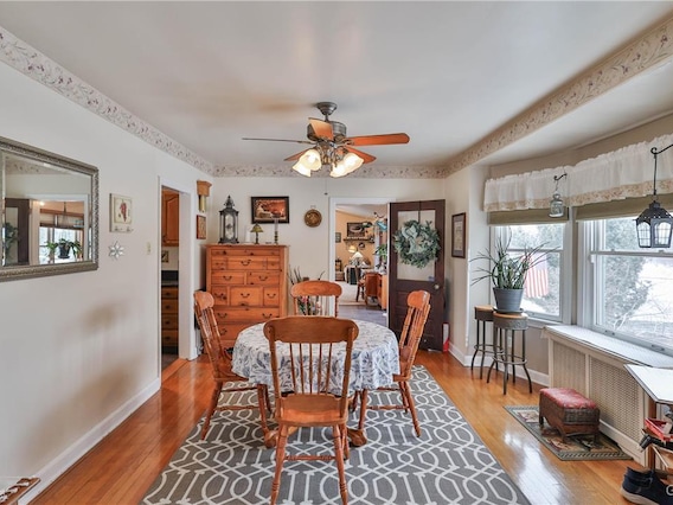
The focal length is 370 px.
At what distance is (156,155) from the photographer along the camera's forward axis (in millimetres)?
3533

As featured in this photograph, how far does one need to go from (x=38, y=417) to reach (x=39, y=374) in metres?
0.25

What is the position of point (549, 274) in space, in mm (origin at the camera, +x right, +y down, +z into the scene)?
(2170, 225, 3841)

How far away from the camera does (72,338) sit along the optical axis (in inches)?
93.8

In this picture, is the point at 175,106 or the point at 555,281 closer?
the point at 175,106

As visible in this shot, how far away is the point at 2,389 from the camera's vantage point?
186cm

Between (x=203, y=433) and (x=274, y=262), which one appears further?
(x=274, y=262)

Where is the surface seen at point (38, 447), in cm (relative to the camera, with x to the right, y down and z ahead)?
(-170, 111, 209)

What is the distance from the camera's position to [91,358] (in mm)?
2579

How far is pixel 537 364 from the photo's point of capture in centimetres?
391

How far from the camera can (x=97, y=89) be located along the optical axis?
8.33ft

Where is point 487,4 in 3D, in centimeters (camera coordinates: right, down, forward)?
(67, -110, 166)

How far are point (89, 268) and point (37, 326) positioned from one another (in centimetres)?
54

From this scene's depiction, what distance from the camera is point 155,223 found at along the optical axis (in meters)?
3.51

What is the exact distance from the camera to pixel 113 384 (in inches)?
112

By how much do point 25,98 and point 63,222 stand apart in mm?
716

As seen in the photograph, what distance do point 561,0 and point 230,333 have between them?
4.28 metres

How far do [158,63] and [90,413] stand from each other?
2.37m

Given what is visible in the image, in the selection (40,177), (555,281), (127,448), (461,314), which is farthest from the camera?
(461,314)

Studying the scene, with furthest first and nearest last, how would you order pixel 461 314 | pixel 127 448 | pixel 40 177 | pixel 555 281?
pixel 461 314, pixel 555 281, pixel 127 448, pixel 40 177

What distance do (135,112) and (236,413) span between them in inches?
103

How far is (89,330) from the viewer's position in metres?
2.55
